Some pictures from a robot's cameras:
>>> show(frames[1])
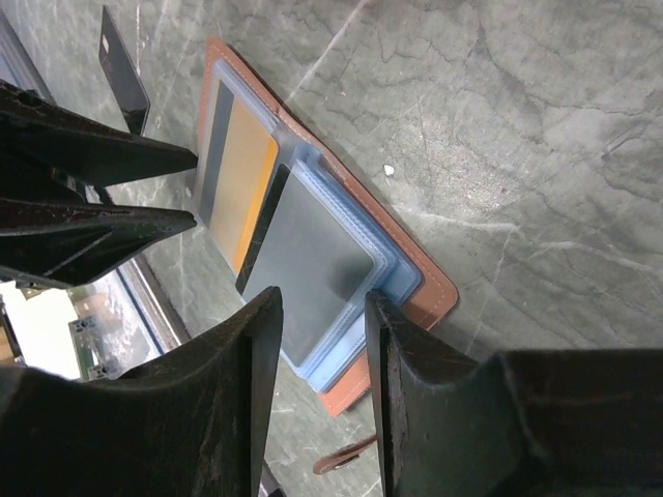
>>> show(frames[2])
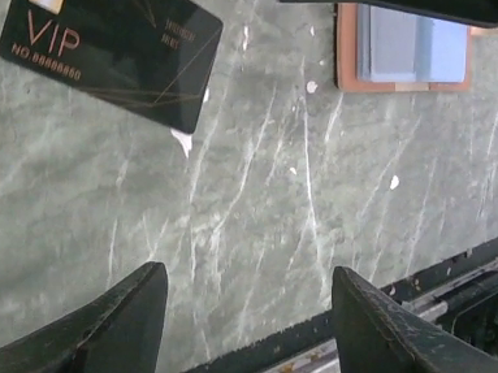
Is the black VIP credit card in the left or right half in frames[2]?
left

